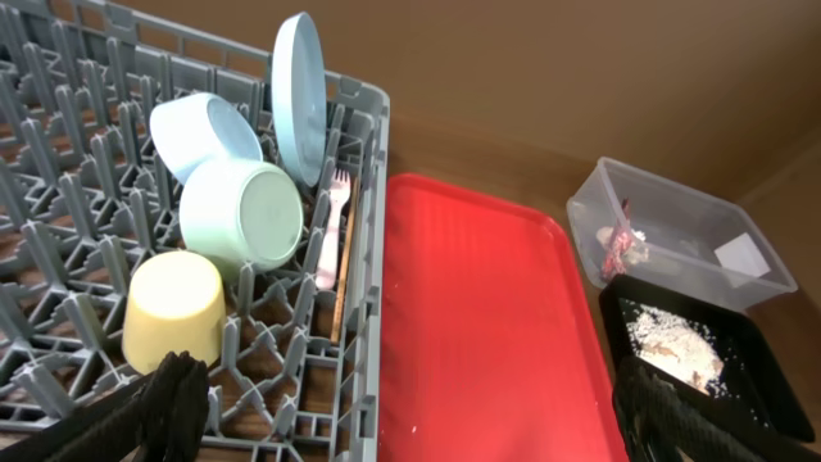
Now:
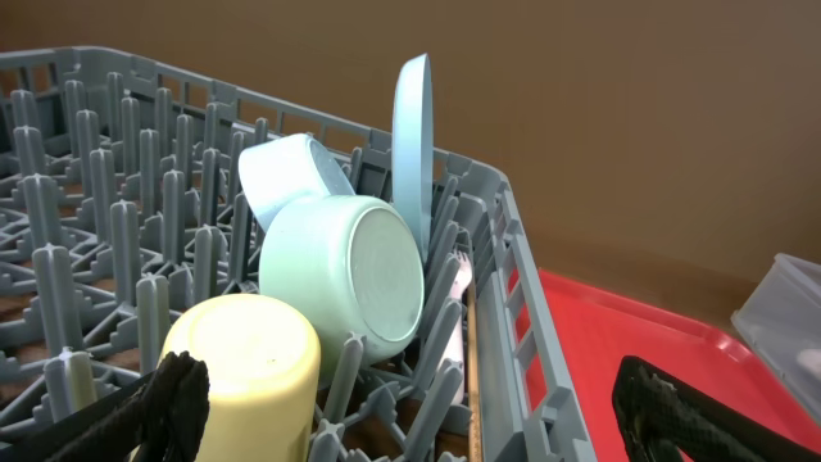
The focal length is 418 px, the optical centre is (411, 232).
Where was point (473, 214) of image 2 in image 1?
[365, 129]
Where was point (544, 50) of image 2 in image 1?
out of view
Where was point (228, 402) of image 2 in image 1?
[172, 318]
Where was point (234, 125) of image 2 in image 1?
[137, 48]
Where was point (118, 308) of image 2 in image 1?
[82, 241]
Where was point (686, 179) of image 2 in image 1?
[556, 85]
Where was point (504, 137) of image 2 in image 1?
[399, 47]
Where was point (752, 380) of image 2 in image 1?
[557, 251]
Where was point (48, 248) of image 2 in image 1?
[30, 223]
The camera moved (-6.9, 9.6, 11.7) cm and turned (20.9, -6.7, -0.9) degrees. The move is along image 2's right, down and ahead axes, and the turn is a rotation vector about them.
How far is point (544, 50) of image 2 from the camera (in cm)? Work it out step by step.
In image 1: out of view, so can't triangulate
Depth: about 53.3 cm
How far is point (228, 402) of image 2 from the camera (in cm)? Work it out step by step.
In image 1: (172, 318)
Lens distortion: small
Without the rotation = (172, 318) rotated by (-20.9, 6.7, 0.9) degrees = (200, 483)
Parallax in y = 483 - 402 = 81 px
Pixels from centre = 483 - 232 = 251 px
Depth = (focal length * move down - pixels from centre * move ahead) / parallax = (418 * 9.6 - 251 * 11.7) / 81 = (4012.8 - 2936.7) / 81 = 1076.1 / 81 = 13.3 cm
